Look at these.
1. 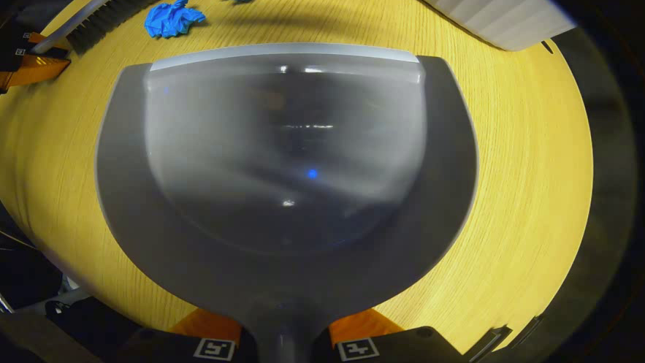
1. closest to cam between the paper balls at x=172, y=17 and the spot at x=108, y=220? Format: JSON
{"answer": "spot at x=108, y=220"}
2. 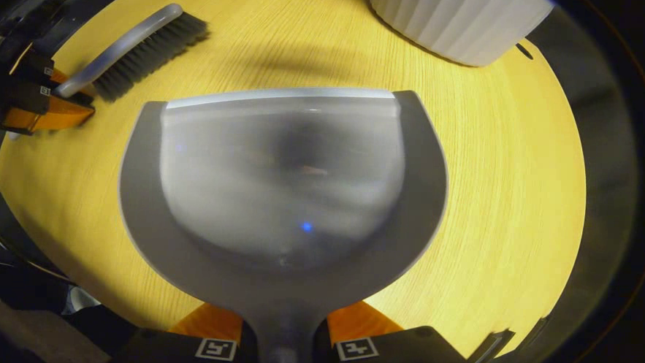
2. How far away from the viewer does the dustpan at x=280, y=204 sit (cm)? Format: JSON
{"answer_cm": 14.8}
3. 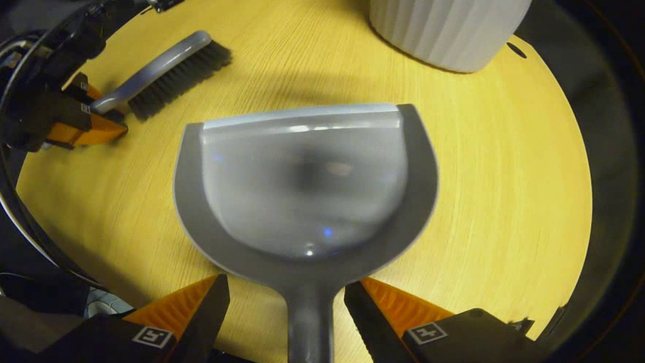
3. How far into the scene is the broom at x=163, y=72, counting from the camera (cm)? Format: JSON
{"answer_cm": 16.5}
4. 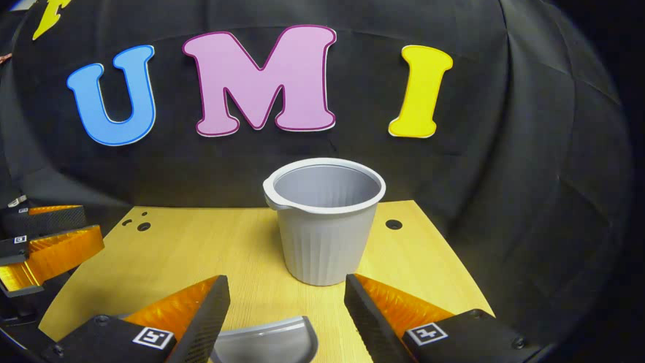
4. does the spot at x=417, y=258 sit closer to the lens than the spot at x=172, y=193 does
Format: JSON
{"answer": true}
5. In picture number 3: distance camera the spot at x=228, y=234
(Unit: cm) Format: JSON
{"answer_cm": 16.2}
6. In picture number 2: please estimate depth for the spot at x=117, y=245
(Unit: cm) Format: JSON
{"answer_cm": 13.1}
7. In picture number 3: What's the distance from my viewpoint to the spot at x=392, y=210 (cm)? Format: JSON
{"answer_cm": 17.0}
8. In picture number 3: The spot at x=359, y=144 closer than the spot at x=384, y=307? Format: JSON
{"answer": false}
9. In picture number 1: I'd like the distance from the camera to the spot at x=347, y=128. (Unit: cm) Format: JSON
{"answer_cm": 13.5}
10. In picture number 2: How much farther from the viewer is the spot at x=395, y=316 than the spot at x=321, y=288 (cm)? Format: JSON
{"answer_cm": 2.6}
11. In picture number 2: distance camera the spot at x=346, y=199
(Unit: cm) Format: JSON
{"answer_cm": 15.4}
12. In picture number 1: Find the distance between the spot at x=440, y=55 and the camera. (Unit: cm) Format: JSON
{"answer_cm": 14.5}
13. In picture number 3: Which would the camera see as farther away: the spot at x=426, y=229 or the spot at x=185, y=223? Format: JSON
{"answer": "spot at x=426, y=229"}
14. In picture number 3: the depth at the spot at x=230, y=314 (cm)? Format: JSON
{"answer_cm": 15.2}
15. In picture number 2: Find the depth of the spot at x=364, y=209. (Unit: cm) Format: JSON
{"answer_cm": 15.3}
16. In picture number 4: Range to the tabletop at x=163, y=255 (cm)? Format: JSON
{"answer_cm": 50.6}
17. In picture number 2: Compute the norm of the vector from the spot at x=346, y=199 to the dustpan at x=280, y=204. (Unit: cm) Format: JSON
{"answer_cm": 4.3}
